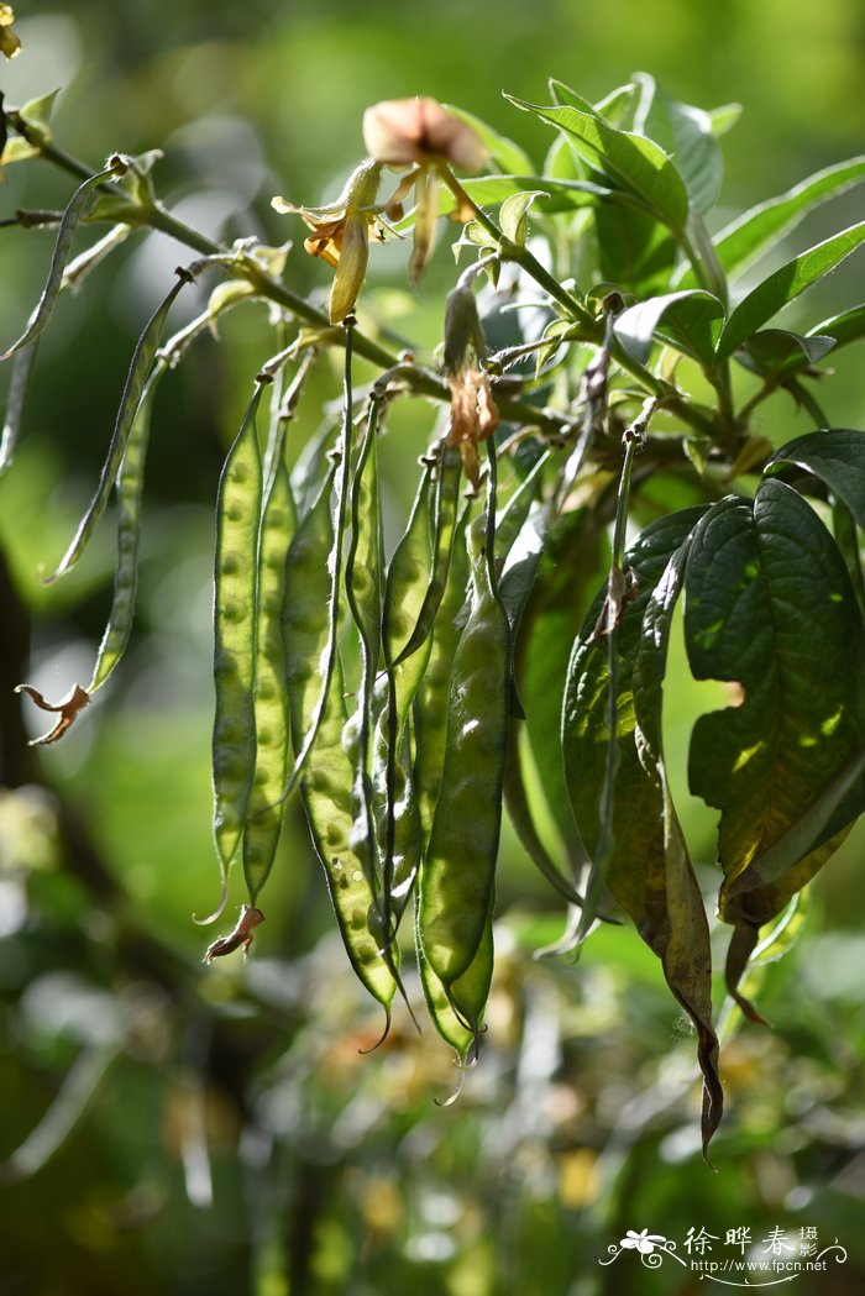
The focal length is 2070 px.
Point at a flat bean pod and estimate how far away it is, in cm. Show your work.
Pixel: (330, 729)
Edge pixels: (345, 423), (387, 1013)
Size in the image = √((387 - 345)² + (1013 - 423)²) = 591 px
True size ≈ 9.5 cm
Depth = focal length · true size / size in the image = 2070 · 9.5 / 591 = 33.3 cm
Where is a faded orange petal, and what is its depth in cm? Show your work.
Pixel: (420, 134)
Edge pixels: (363, 121), (486, 150)
Size in the image = √((486 - 363)² + (150 - 121)²) = 126 px
True size ≈ 1.8 cm
Depth = focal length · true size / size in the image = 2070 · 1.8 / 126 = 29.6 cm
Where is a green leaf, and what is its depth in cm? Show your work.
Pixel: (640, 783)
Edge pixels: (646, 529), (703, 1140)
Size in the image = √((703 - 646)² + (1140 - 529)²) = 614 px
True size ≈ 9.6 cm
Depth = focal length · true size / size in the image = 2070 · 9.6 / 614 = 32.4 cm
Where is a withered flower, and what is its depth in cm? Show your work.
Pixel: (468, 379)
Edge pixels: (461, 284), (476, 486)
Size in the image = √((476 - 461)² + (486 - 284)²) = 203 px
True size ≈ 3.1 cm
Depth = focal length · true size / size in the image = 2070 · 3.1 / 203 = 31.6 cm
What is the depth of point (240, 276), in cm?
33.7
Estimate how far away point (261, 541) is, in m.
0.35
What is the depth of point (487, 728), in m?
0.32
